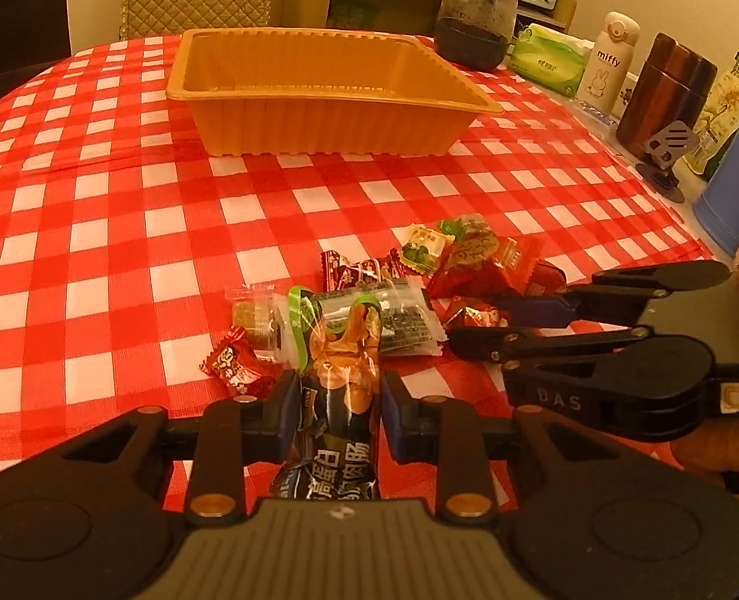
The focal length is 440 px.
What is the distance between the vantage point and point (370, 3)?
1294mm

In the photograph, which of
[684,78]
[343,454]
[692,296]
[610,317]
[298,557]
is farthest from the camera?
[684,78]

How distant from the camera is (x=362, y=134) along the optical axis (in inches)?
13.36

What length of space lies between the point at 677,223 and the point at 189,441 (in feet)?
1.814

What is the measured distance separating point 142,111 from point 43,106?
0.466 feet

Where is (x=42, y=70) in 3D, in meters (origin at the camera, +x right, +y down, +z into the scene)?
(-2.117, -1.473, 1.944)

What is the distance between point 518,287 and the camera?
0.238 m

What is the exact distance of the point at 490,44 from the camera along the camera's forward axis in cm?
58.2

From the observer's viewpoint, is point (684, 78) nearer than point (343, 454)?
No

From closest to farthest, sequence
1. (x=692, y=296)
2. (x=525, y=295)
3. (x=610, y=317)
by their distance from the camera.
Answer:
(x=692, y=296) → (x=610, y=317) → (x=525, y=295)

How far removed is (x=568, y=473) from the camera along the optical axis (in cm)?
6.7

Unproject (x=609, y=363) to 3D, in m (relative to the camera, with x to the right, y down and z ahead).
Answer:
(0.092, 0.025, 0.147)

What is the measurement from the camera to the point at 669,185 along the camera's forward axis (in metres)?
0.500

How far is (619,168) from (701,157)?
0.302m

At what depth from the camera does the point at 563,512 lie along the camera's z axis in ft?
0.188

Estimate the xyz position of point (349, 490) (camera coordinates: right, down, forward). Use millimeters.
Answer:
(-6, 61, 129)

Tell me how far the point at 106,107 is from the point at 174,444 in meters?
0.423

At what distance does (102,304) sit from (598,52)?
28.45 inches

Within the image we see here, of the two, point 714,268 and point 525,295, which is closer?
point 714,268

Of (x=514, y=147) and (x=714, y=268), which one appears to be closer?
(x=714, y=268)

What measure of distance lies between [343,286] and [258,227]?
0.259 ft

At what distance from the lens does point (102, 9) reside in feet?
3.108

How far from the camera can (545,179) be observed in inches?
16.16
